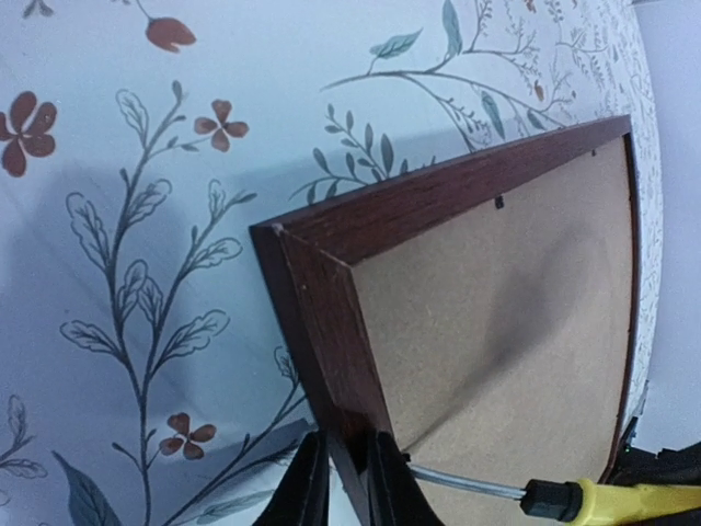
[request] For this image, determine the depth of the spot at pixel 358,420.
[reply] 0.09 metres.
[request] For the log: distance between the spot at pixel 422,454 and the spot at pixel 449,327?
[reply] 0.05 metres.
[request] the spot at pixel 422,195 further from lens than the spot at pixel 606,80
Reply YES or NO.
[reply] NO.
[request] how far away is the spot at pixel 299,168 from the camera in this shot
[reply] 0.09 metres.
[request] I want to know how far the spot at pixel 422,454 is from the camera.
[reply] 0.12 metres.
